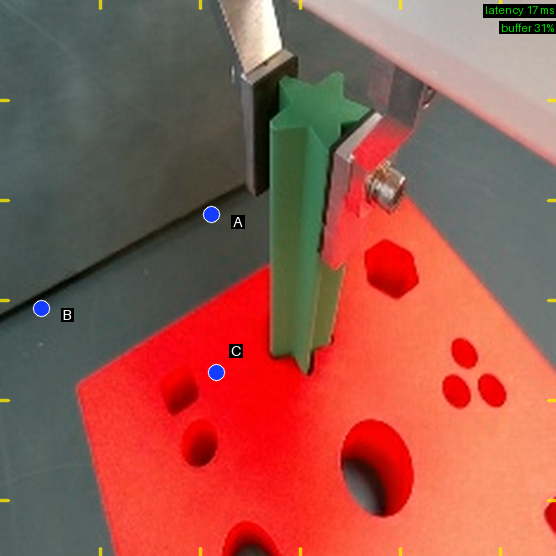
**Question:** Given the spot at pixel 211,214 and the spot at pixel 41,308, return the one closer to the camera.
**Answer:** spot at pixel 41,308

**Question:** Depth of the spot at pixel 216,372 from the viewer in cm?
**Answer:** 20

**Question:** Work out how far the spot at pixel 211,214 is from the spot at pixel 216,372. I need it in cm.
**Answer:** 14

